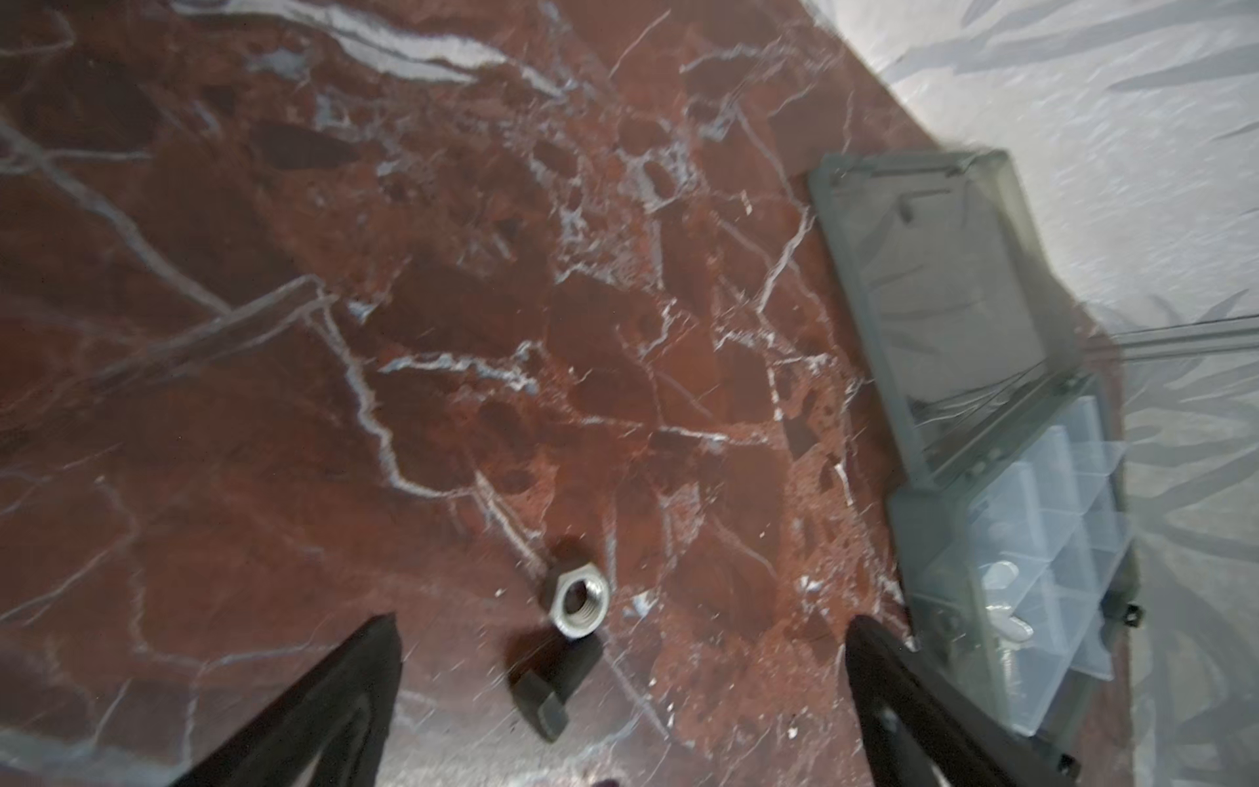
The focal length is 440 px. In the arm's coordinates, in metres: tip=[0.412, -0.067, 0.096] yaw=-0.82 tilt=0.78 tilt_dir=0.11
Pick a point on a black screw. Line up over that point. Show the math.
Black screw: at (556, 688)
Going straight down, the gripper lands at: (507, 565)
Error right in the image ~ 0.015 m
Error up in the image ~ -0.040 m
Image right, in the arm's axes = (cos(yaw), sin(yaw)) = (cos(-0.82), sin(-0.82)) = (0.682, -0.731)
Image up, in the arm's axes = (-sin(yaw), cos(yaw)) = (0.731, 0.682)
Move = error right * image right + error up * image up = 0.015 * (0.682, -0.731) + (-0.040) * (0.731, 0.682) = (-0.019, -0.038) m
New position = tip + move = (0.412, -0.067) + (-0.019, -0.038) = (0.393, -0.105) m
Distance to move = sqrt((-0.019)**2 + (-0.038)**2) = 0.042 m
Lined up before moving (within 0.02 m)? 0.042 >= 0.02, so no
